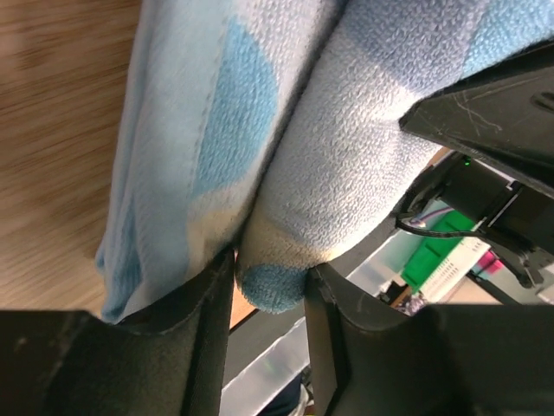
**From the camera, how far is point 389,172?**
Approx. 10.7 centimetres.

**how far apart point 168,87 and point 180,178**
Approx. 2.4 centimetres.

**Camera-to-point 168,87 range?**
Approx. 7.4 centimetres.

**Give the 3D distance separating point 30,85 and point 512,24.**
Approx. 10.4 centimetres.

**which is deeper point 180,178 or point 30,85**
Point 180,178.

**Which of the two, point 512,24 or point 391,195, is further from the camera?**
Point 391,195.

